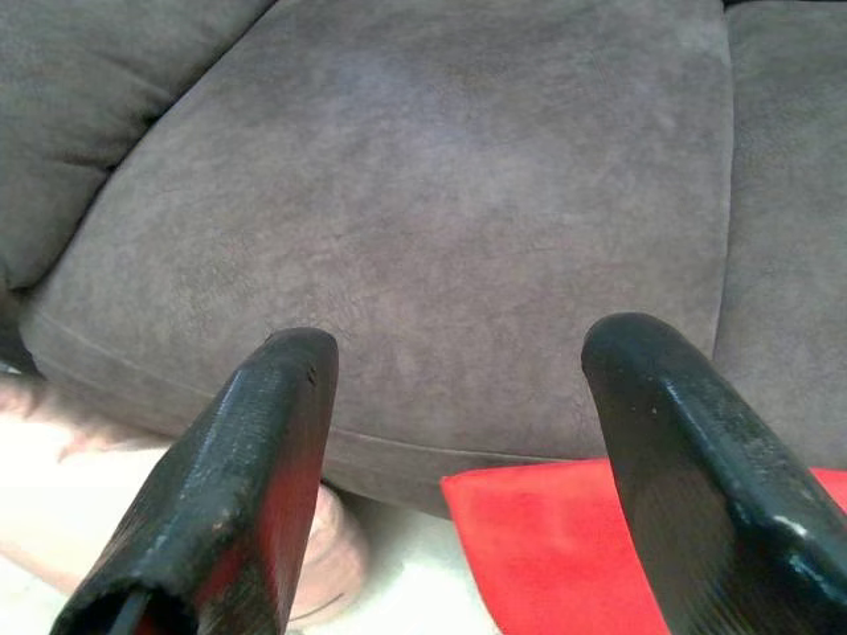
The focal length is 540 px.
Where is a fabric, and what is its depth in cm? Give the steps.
Position in the image: (442, 184)
Endpoints: (64, 256), (724, 256)
Span in pixels = 724 - 64 = 660 px
Real span ≈ 47.1 cm
Distance = focal length × real span / span in pixels = 540 × 47.1 / 660 = 38.5 cm
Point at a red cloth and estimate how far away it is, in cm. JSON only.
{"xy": [543, 528], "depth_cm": 27.0}
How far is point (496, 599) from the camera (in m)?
0.272
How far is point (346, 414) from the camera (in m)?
0.355
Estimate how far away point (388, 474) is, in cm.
38.1
